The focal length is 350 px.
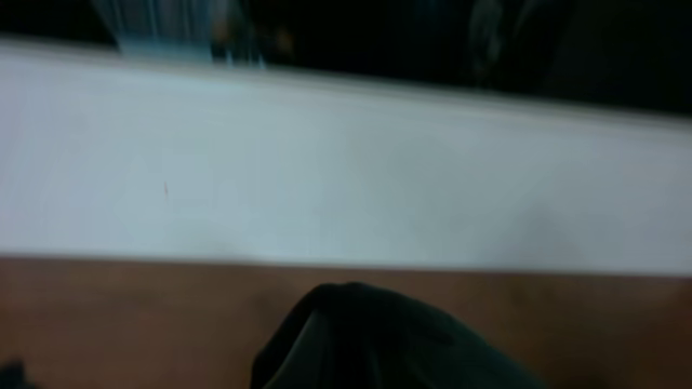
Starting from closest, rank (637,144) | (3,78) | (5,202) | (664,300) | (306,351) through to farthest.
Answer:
(306,351) < (3,78) < (5,202) < (637,144) < (664,300)

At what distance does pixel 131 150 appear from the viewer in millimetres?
566

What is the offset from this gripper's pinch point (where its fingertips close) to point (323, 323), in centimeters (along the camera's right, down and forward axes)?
(-0.5, -0.5, -1.8)

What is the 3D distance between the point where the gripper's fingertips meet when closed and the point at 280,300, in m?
0.572

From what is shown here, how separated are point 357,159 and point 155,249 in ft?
1.434

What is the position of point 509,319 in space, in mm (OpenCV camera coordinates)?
(312, 241, 676)

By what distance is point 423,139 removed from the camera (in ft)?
2.013

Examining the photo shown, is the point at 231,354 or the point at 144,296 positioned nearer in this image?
the point at 231,354

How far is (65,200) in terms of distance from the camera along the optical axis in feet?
1.983

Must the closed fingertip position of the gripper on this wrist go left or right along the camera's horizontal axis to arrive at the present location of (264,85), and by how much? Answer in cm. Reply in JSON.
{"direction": "left", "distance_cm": 12.8}

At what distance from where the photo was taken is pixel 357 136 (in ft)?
1.955

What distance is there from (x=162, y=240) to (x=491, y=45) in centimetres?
68.9

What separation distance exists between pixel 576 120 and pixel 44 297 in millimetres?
953

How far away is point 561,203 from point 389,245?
1.213 ft

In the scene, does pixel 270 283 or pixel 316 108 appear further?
pixel 270 283

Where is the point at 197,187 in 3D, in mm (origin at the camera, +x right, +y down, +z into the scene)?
(-267, -13, 618)

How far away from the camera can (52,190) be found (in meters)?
0.590

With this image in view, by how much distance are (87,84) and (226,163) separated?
0.222 meters

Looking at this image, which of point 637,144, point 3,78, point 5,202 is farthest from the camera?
point 637,144

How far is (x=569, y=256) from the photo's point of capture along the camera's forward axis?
0.831m

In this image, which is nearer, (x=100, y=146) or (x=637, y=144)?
(x=100, y=146)

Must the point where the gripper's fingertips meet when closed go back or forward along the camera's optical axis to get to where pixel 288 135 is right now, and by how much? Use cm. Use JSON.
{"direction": "forward", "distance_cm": 48.6}

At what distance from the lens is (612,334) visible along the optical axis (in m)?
0.682

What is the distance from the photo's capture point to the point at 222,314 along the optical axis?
1.934 feet

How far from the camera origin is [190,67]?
509 mm

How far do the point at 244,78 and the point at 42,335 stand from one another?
0.486 m

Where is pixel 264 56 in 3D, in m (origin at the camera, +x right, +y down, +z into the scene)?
(-0.129, -0.211, 0.535)
